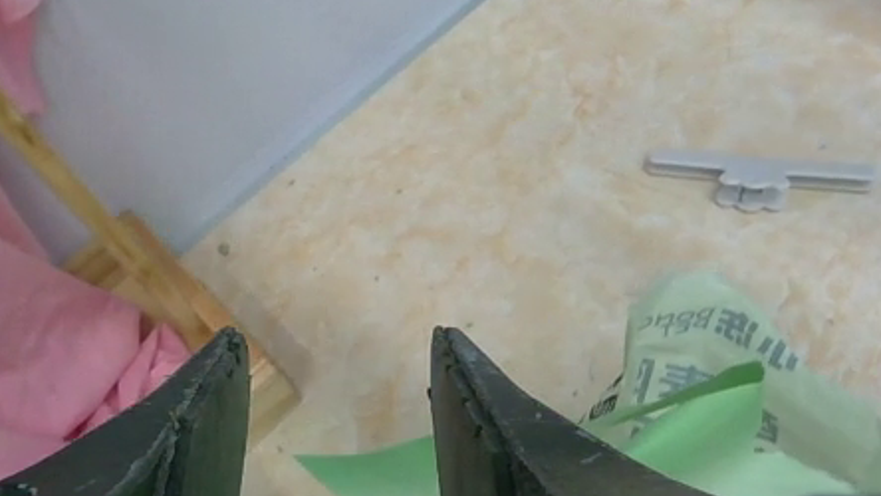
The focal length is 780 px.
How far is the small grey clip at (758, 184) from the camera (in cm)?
59.2
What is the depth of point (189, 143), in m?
0.69
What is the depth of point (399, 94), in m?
0.74
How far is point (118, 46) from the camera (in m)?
0.61
